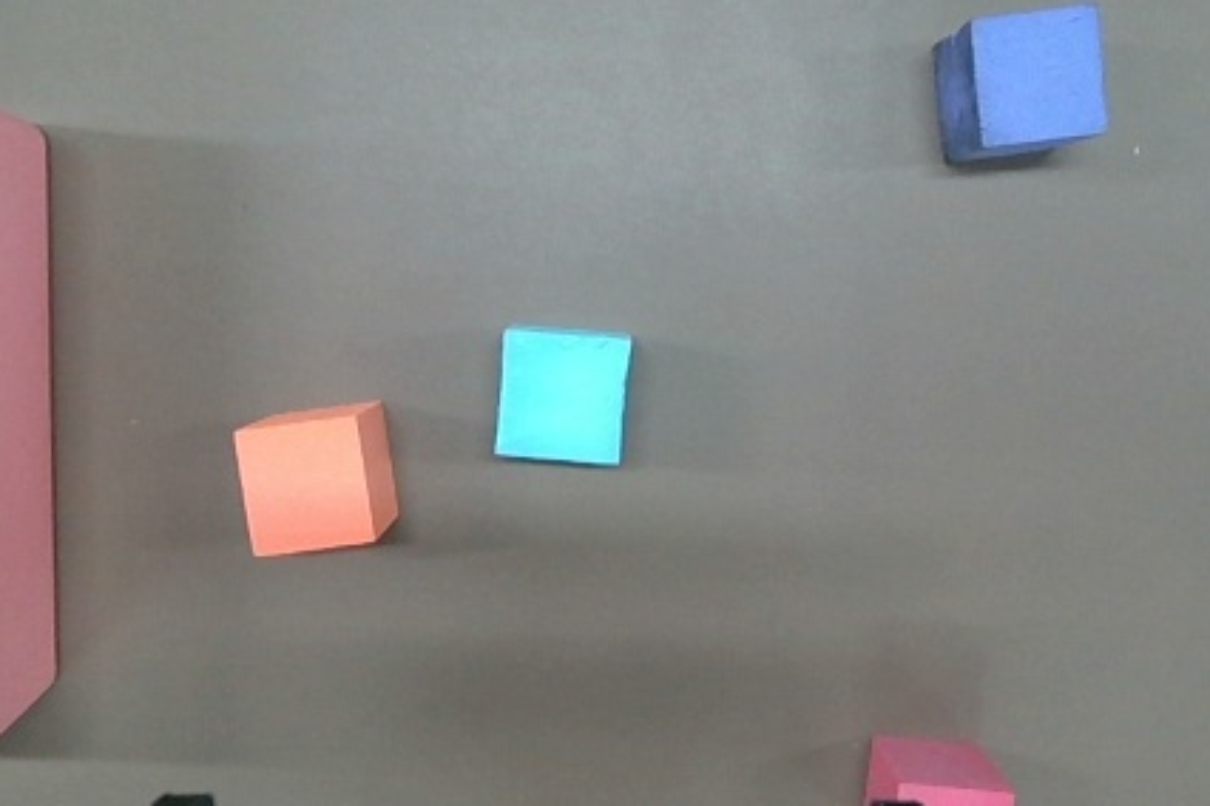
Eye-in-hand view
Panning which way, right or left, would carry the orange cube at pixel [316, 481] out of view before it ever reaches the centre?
right

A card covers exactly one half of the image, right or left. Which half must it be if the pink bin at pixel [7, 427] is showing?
right

